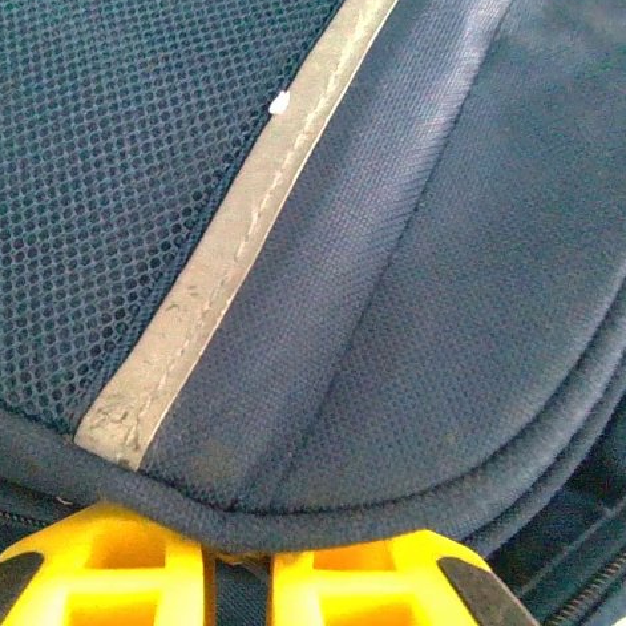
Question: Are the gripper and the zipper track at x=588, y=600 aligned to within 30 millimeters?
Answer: No.

